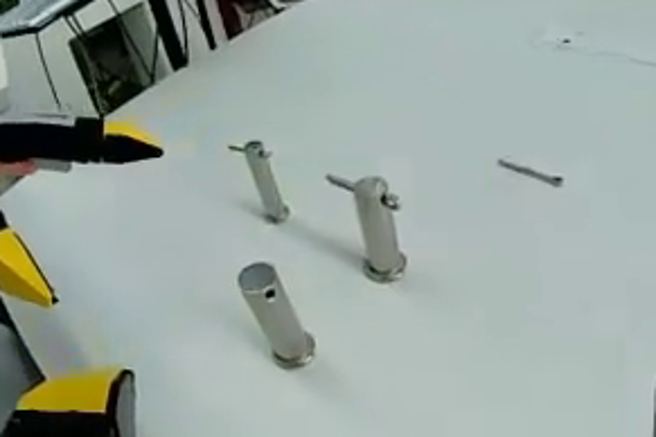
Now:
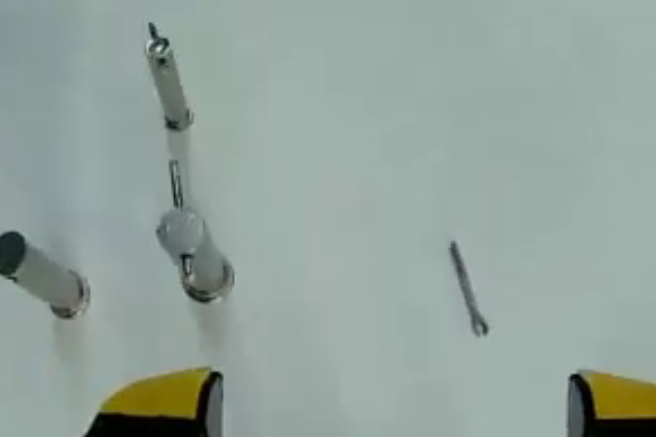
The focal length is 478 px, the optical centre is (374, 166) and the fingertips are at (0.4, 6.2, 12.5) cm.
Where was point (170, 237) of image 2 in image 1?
[367, 194]
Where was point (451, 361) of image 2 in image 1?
[560, 210]
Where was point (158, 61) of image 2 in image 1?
[257, 155]
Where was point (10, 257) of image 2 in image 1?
[261, 281]
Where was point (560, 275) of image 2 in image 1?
[571, 138]
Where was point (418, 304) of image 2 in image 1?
[511, 199]
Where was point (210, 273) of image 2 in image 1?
[390, 252]
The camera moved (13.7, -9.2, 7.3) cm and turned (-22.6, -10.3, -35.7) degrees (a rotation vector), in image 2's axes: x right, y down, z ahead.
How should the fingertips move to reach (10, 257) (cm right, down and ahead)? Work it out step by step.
Match in image 1: (261, 281)
Lens distortion: too large to triangulate
Depth by eye: about 15.5 cm
Right of the camera: about -15.3 cm
Down from the camera: about 3.8 cm
From the fingertips = (right, down, depth) - fingertips = (-15.3, 3.8, 15.5) - (0.4, 6.2, 12.5) = (-15.7, -2.4, 3.0) cm
Would closing now pinch that exact spot? no
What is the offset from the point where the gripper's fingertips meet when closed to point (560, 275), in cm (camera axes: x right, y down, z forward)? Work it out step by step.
Match in image 1: (571, 138)
Lens distortion: large, but it has little effect on this depth
Without the rotation = (571, 138) rotated by (22.6, 10.3, 35.7) degrees = (727, 110)
Shift in x = 727 - 560 = 167 px
Pixels from centre = 727 - 374 = 353 px
Depth = (focal length * move right - pixels from centre * move ahead) / shift = (478 * 13.7 - 353 * 7.3) / 167 = (6548.6 - 2576.9) / 167 = 3971.7 / 167 = 23.8 cm
Right of the camera: about 10.0 cm
Down from the camera: about 5.9 cm
From the fingertips = (right, down, depth) - fingertips = (10.0, 5.9, 23.8) - (0.4, 6.2, 12.5) = (9.6, -0.3, 11.3) cm
Would closing now pinch that exact spot? no
